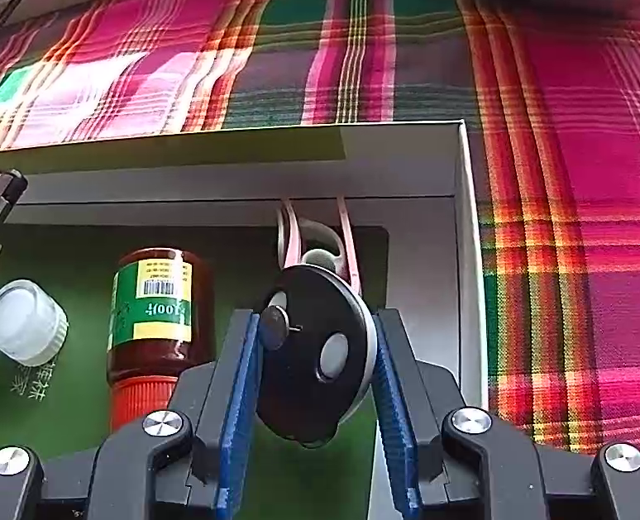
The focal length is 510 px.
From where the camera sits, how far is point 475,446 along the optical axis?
0.248ft

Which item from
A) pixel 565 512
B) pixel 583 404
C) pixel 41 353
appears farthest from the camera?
pixel 41 353

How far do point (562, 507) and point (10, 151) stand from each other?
0.717 ft

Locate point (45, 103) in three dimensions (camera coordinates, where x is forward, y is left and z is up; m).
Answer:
(0.258, 0.163, 0.088)

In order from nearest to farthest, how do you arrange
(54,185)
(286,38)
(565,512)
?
(565,512) < (54,185) < (286,38)

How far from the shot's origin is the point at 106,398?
15.3 cm

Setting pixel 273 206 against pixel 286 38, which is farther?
pixel 286 38

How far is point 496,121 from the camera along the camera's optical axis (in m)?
0.194

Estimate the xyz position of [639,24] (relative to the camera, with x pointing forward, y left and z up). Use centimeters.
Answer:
(21.7, -17.8, 12.3)

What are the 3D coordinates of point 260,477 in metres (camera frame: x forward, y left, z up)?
(0.134, 0.016, -0.062)

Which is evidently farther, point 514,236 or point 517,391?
point 514,236

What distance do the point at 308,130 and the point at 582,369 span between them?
112mm

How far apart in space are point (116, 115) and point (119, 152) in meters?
0.081

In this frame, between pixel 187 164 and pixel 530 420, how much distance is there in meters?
0.138

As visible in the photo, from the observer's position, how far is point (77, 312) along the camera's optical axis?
173 millimetres

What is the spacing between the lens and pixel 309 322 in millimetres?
116

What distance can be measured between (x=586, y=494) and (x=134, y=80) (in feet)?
0.876

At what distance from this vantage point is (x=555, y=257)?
0.511 ft

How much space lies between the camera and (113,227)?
0.192 meters

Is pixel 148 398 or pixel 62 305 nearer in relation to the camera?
pixel 148 398

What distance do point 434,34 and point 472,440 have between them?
0.701 ft

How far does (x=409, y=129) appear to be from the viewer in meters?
0.149

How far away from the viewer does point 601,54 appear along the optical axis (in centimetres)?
20.7
